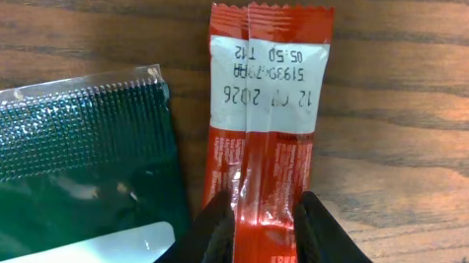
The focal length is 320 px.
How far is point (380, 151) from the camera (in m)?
0.10
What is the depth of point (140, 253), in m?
0.09
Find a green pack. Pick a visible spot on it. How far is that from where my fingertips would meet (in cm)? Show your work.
Where the fingertips would meet: at (258, 209), depth ≈ 9.5 cm
Green pack: at (51, 175), depth ≈ 8.6 cm
Forward = object depth − fingertip depth = 8.6 − 9.5 = -0.9 cm
Right of the fingertips ≈ -5.6 cm
Down from the fingertips ≈ -1.2 cm
Distance = √(forward² + right² + down²) = √((-0.9)² + (-5.6)² + (-1.2)²) = 5.8 cm
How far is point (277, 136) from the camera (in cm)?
8.9
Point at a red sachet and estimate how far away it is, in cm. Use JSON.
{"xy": [273, 105], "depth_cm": 8.8}
